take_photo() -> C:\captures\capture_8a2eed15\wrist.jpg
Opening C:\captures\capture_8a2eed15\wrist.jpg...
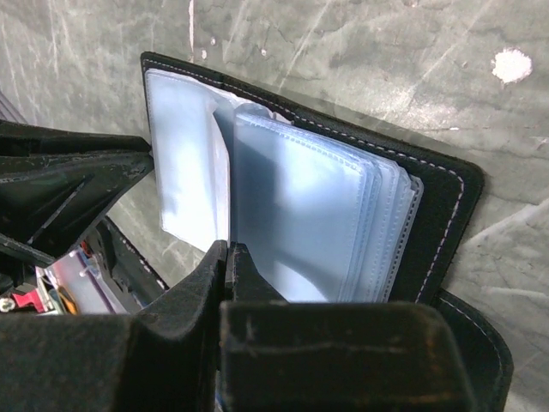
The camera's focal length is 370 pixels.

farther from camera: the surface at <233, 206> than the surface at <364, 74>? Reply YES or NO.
YES.
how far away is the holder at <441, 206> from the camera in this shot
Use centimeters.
10.1
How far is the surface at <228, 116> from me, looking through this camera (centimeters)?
14.3
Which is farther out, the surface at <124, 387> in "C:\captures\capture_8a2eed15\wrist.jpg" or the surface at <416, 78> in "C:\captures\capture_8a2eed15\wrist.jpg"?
surface at <416, 78> in "C:\captures\capture_8a2eed15\wrist.jpg"
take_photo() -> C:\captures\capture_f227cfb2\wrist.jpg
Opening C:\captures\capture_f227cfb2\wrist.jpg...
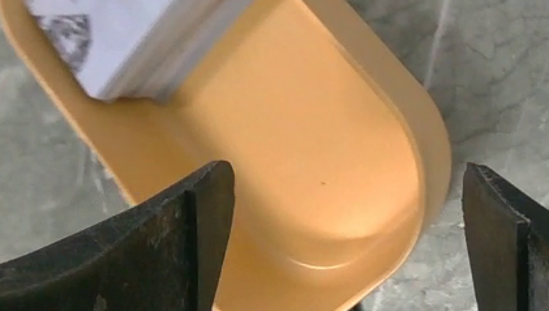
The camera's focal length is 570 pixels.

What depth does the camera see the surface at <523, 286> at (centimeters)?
8.9
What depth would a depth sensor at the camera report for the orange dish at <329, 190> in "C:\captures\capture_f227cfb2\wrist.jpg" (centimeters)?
21.9
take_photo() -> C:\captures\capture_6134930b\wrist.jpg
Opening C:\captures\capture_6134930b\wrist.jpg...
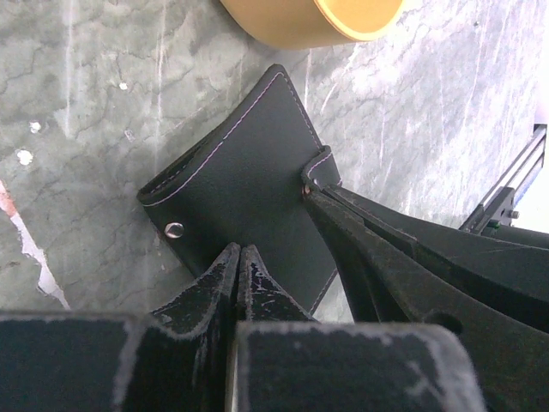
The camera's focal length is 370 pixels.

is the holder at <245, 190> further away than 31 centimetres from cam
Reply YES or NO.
NO.
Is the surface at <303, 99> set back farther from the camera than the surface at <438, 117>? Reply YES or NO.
NO.
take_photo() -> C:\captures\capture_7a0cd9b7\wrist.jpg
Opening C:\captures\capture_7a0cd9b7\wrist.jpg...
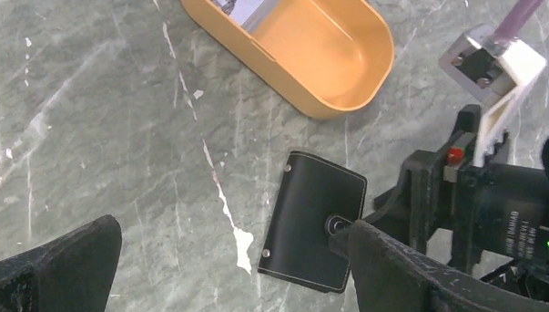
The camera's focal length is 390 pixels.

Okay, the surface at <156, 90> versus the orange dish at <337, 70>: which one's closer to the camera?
surface at <156, 90>
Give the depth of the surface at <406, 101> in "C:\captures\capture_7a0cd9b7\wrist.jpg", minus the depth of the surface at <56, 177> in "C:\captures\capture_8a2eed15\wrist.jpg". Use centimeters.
22.0
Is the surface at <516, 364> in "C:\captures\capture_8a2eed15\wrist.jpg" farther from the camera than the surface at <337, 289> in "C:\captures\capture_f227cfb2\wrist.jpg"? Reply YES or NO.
NO.
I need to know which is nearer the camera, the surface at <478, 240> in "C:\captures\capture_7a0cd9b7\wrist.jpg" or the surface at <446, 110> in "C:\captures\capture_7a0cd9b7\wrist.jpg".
surface at <478, 240> in "C:\captures\capture_7a0cd9b7\wrist.jpg"
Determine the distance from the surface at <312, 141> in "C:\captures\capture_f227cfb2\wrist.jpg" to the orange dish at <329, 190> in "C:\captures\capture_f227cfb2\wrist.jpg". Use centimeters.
2.0
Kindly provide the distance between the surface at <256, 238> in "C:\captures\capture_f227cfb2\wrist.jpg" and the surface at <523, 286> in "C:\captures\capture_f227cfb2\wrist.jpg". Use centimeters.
15.3
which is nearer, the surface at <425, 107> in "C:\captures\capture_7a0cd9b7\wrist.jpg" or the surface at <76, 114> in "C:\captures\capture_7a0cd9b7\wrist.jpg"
surface at <76, 114> in "C:\captures\capture_7a0cd9b7\wrist.jpg"
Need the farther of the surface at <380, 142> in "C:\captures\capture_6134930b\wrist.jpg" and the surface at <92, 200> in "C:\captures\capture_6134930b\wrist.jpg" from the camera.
surface at <380, 142> in "C:\captures\capture_6134930b\wrist.jpg"
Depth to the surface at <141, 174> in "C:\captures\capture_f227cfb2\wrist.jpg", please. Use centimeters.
22.3
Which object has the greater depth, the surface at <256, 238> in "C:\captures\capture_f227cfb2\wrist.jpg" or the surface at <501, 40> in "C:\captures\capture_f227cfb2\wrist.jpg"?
surface at <256, 238> in "C:\captures\capture_f227cfb2\wrist.jpg"
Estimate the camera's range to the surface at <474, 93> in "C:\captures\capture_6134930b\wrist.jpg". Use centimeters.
33.8
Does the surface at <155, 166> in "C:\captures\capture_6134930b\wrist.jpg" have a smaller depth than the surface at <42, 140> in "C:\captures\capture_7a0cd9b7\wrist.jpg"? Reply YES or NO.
YES.
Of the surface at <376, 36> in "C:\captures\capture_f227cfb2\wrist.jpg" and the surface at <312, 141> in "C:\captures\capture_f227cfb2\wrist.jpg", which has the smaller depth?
surface at <376, 36> in "C:\captures\capture_f227cfb2\wrist.jpg"
